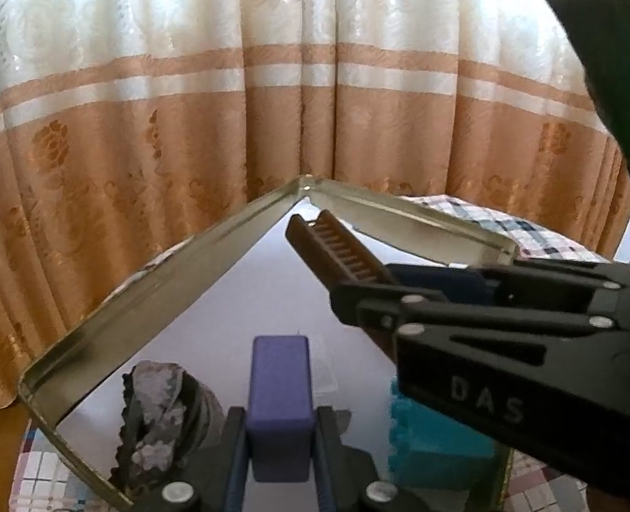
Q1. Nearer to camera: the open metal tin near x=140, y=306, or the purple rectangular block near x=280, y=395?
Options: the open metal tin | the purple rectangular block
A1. the purple rectangular block

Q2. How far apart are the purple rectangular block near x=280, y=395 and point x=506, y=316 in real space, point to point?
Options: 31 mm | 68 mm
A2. 68 mm

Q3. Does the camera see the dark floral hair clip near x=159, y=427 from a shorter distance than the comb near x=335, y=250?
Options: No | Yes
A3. Yes

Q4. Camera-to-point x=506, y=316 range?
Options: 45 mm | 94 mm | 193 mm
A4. 94 mm

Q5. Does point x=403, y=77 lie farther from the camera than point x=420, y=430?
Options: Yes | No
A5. Yes

